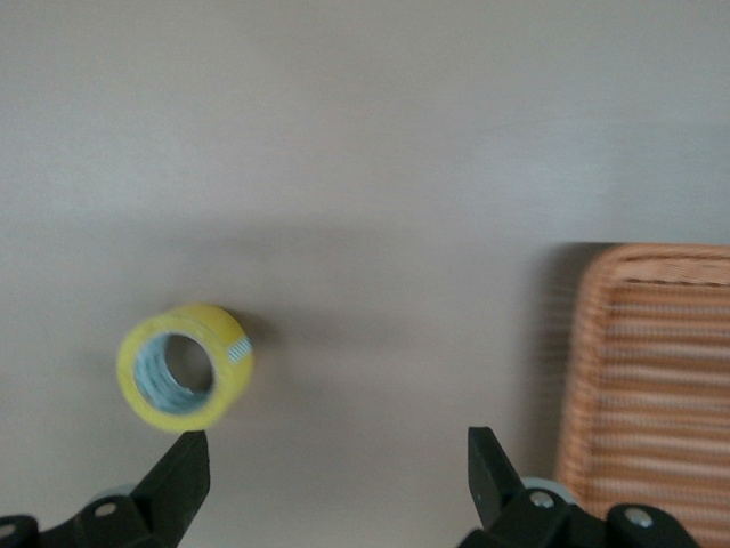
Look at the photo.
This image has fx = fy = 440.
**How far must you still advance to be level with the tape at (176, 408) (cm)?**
23.2

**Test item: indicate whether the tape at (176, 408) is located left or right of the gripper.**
left

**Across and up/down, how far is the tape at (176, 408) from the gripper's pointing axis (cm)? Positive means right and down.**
-16.3, 8.9

